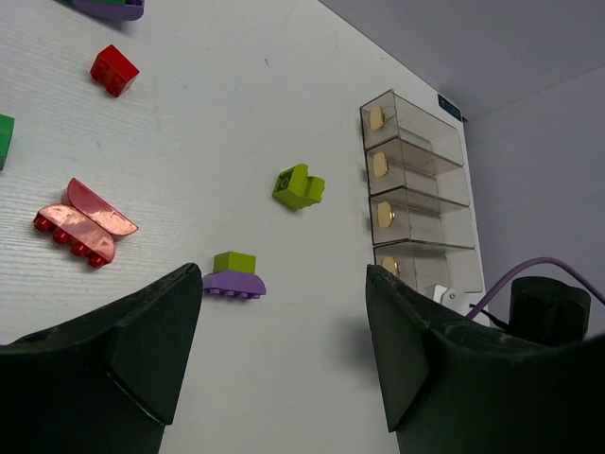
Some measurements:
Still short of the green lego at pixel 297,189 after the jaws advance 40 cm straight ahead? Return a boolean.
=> false
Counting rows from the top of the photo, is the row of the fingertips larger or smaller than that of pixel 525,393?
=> smaller
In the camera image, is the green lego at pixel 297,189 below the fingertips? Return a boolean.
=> false
